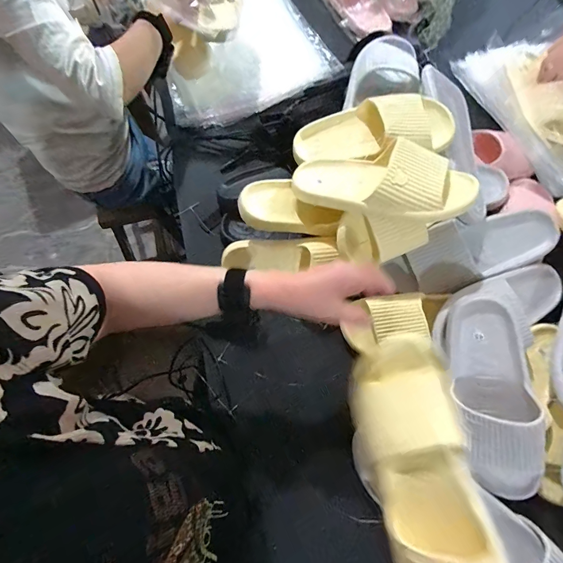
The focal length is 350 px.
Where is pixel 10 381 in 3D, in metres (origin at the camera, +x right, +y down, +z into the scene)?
(-0.167, 0.062, 0.215)

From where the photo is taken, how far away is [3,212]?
67.19 inches

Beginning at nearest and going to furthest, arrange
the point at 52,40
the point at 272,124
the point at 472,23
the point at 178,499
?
1. the point at 178,499
2. the point at 52,40
3. the point at 272,124
4. the point at 472,23

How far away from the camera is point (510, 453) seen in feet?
1.431

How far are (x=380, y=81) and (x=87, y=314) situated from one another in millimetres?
580

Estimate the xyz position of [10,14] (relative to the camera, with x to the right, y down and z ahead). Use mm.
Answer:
(-398, -392, 510)

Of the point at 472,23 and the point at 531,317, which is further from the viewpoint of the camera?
the point at 472,23

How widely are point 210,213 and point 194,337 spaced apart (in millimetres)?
237

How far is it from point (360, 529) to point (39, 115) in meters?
0.990

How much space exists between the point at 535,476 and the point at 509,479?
0.031m

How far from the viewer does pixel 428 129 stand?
0.521 meters

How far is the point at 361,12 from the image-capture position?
826 millimetres

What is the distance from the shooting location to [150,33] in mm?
587

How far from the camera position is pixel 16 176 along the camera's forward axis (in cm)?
167.2

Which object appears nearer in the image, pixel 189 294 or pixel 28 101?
pixel 189 294

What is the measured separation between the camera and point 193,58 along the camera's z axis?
707 mm

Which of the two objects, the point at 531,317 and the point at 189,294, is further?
the point at 531,317

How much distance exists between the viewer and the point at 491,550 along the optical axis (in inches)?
11.73

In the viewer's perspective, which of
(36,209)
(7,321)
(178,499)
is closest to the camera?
(7,321)

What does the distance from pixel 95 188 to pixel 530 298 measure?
990 millimetres

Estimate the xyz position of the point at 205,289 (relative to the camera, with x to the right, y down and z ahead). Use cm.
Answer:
(-8.2, 0.8, 37.7)

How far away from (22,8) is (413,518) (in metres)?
0.826

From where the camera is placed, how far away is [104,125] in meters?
0.824
